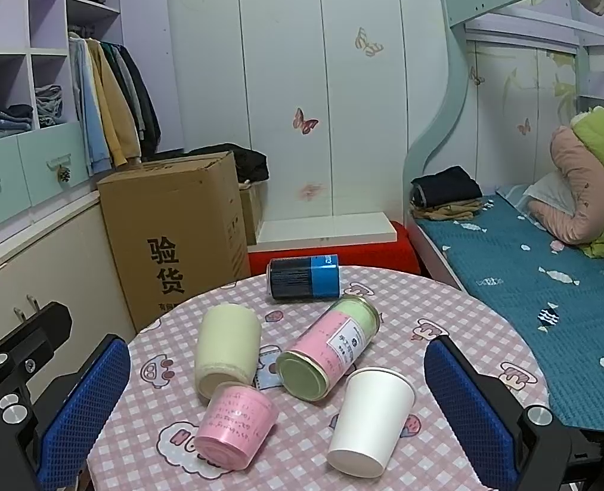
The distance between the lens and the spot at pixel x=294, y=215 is 192 centimetres.
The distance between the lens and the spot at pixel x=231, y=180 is 134 centimetres.
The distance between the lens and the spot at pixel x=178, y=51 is 158 centimetres.
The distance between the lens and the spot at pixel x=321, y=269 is 56 centimetres.
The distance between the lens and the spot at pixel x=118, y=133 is 127 centimetres.
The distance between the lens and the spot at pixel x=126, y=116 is 132 centimetres.
